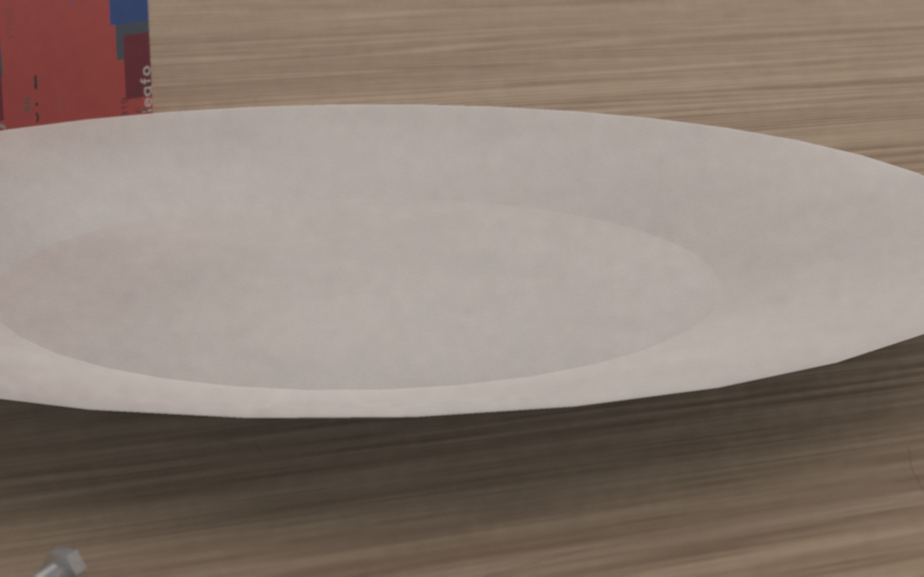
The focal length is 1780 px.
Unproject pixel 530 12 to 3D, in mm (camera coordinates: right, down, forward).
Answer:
(32, -130, 838)

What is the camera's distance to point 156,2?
0.876 m

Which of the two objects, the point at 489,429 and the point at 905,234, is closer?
the point at 489,429

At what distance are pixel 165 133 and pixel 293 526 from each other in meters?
0.222

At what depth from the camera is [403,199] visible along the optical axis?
427 millimetres

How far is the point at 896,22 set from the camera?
803mm

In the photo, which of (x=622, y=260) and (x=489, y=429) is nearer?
(x=489, y=429)

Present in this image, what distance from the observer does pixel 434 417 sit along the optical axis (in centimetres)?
28.8

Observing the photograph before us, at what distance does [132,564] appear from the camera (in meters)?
0.233

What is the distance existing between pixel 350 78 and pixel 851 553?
0.428 meters

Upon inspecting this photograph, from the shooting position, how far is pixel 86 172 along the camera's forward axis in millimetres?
421

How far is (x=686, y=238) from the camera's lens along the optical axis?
1.265 feet

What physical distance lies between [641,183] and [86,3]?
0.189m

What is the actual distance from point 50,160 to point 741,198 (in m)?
0.162

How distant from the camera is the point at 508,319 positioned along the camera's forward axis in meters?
0.328

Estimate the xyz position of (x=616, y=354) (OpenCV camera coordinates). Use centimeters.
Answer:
(2.7, 1.1, 30.8)

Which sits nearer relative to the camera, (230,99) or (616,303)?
(616,303)

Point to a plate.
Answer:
(436, 260)
